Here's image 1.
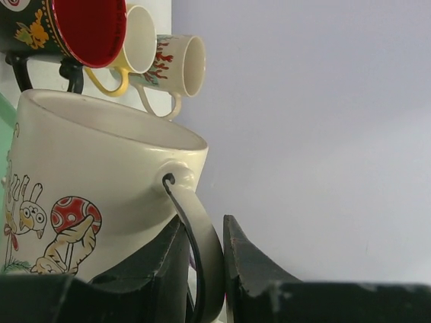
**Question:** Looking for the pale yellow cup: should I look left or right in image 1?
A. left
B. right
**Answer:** A

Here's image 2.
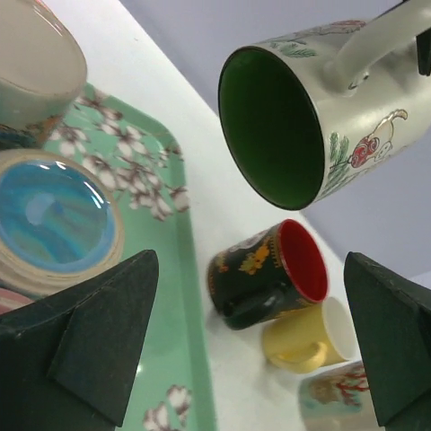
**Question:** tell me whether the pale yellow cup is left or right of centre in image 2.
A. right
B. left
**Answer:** A

